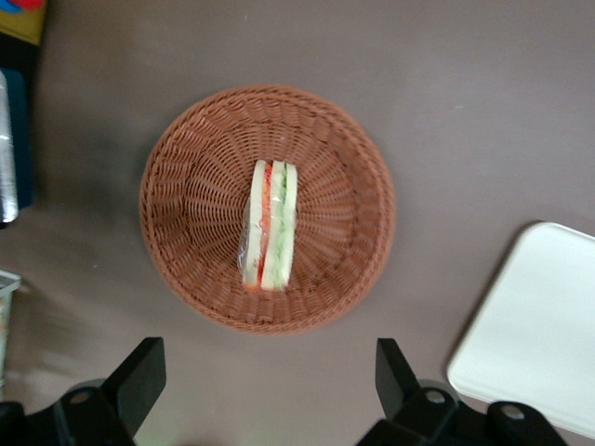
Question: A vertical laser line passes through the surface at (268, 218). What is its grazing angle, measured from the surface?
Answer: Approx. 58 deg

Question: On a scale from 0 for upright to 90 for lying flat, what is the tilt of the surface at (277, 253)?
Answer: Approx. 71 deg

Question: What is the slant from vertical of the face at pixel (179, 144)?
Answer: Approx. 33 deg

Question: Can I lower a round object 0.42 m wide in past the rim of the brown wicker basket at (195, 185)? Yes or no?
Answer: No

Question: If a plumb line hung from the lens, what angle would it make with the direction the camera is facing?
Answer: Approx. 14 deg

